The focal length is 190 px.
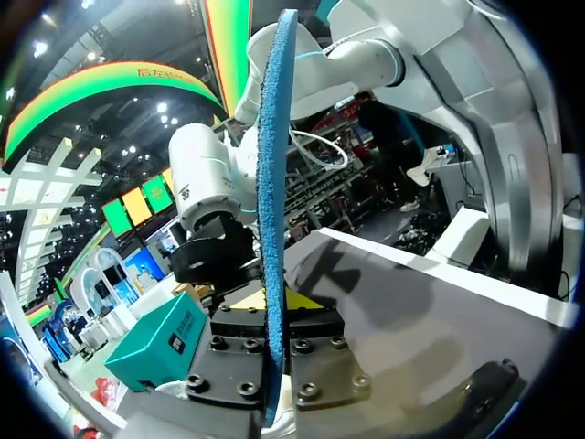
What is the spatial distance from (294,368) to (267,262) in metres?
0.041

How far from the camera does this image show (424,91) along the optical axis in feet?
0.874

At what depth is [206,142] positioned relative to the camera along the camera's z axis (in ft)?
0.903

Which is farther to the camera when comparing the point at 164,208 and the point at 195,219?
the point at 164,208

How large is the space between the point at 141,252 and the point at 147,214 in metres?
1.323

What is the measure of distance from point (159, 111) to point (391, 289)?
5.880 m

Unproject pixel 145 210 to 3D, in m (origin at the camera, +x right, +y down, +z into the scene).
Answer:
(-4.775, -0.275, 5.349)

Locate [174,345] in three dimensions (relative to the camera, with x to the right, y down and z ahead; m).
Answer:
(-0.312, 0.353, 0.388)

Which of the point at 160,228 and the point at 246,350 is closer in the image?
the point at 246,350

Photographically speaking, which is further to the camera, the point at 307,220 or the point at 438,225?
the point at 307,220

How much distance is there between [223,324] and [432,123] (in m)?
0.546

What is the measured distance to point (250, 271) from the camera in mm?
218

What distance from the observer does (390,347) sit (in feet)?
0.701

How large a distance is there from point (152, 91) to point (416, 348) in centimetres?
541.5

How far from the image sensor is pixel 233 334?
7.2 cm

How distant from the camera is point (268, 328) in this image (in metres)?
0.073

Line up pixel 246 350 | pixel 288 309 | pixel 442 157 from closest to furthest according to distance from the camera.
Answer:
pixel 246 350 < pixel 288 309 < pixel 442 157

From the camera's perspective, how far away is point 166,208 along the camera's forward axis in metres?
5.747

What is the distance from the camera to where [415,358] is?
6.53 inches

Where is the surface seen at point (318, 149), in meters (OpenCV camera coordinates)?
(0.427, -0.906, 2.399)

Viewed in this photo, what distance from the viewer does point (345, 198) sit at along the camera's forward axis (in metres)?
2.579

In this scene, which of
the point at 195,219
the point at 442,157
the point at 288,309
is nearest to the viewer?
the point at 288,309

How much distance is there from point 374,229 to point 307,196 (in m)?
0.944
